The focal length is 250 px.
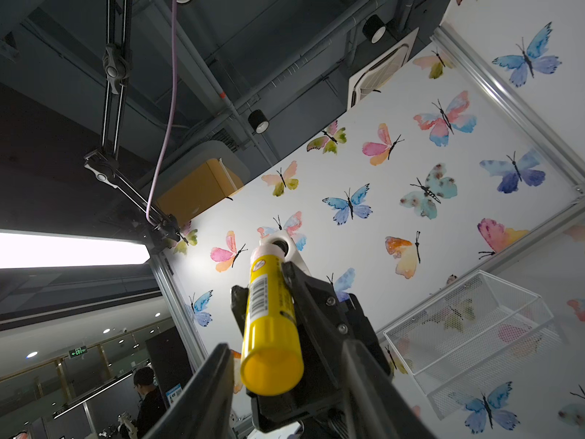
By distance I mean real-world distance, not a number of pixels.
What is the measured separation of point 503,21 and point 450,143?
0.253 metres

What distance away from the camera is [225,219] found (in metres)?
0.758

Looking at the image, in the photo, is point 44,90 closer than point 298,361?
No

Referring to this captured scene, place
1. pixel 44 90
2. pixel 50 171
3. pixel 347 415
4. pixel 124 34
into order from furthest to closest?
pixel 50 171 > pixel 44 90 > pixel 124 34 > pixel 347 415

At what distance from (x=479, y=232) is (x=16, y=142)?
10.118ft

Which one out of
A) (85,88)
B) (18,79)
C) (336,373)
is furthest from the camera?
(85,88)

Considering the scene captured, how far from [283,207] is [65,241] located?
0.516m

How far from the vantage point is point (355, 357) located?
8.0cm

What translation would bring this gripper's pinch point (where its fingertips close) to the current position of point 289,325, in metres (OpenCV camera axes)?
(0.002, -0.006, 0.013)

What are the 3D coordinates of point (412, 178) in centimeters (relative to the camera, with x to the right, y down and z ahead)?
(33.1, -10.6, 69.6)

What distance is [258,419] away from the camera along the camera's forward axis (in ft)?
0.574

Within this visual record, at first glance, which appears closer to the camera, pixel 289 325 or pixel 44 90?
pixel 289 325

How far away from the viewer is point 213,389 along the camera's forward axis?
7.4cm

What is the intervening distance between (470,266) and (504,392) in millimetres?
273

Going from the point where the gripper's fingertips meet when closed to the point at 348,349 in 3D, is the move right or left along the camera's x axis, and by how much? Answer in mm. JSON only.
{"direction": "right", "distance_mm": 23}

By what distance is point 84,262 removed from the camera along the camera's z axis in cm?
49.2

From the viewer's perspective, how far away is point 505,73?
2.048 feet

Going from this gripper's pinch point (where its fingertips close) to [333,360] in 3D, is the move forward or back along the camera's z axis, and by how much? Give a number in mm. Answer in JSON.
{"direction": "forward", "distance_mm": 50}

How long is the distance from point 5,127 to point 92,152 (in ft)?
7.427

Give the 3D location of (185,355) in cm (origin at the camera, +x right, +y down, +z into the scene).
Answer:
(-34.3, 40.4, 77.1)

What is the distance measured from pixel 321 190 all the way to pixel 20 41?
1838 millimetres

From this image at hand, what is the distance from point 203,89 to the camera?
193.8 centimetres

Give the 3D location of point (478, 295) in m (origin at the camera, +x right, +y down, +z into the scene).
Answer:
(0.438, 0.168, 0.604)

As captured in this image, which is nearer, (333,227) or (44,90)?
(333,227)

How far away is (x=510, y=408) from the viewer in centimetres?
59.1

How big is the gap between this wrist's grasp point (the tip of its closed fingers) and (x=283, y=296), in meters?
0.034

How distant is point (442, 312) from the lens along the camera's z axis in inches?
24.57
